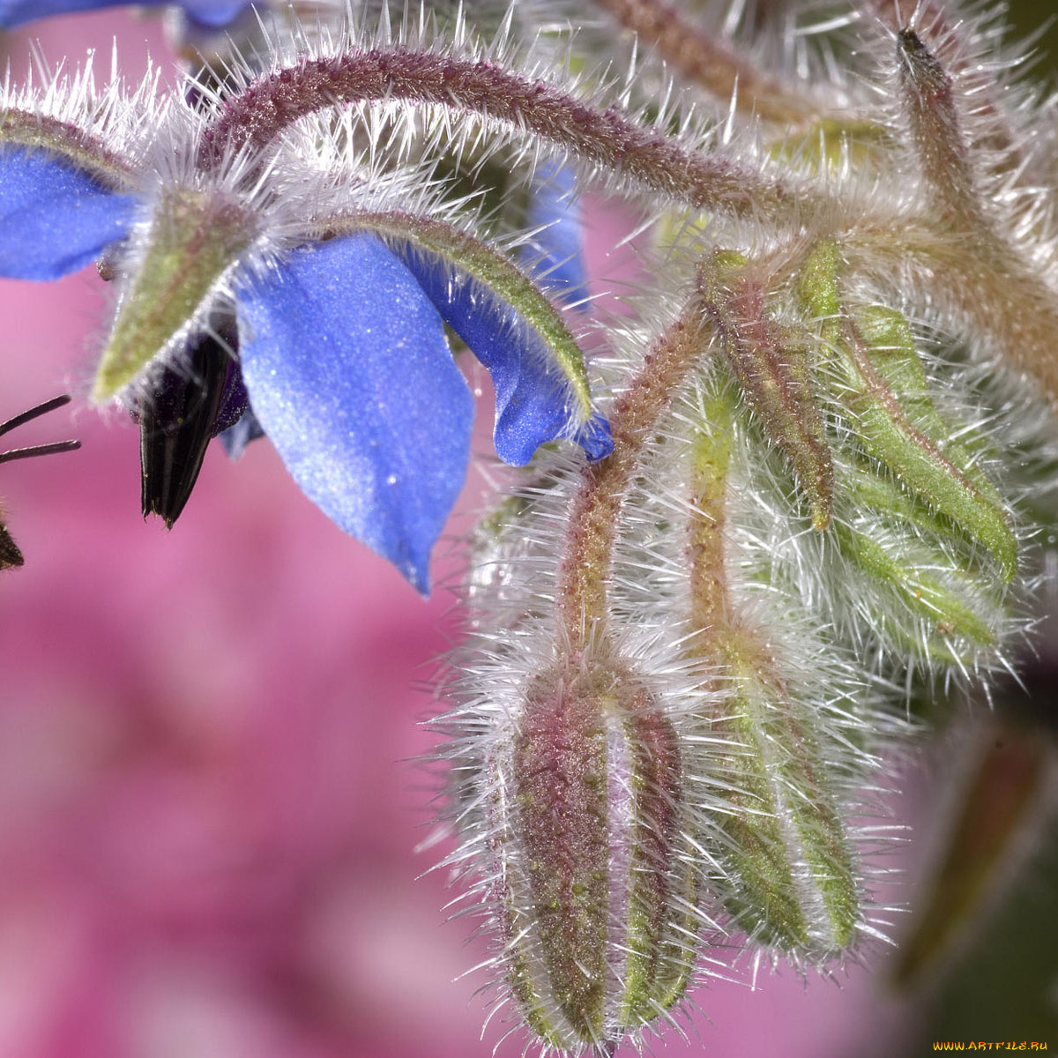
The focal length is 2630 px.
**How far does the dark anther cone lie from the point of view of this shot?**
62mm or so.

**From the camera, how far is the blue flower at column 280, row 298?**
Estimated at 59mm.

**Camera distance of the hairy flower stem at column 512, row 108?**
That's 62mm.

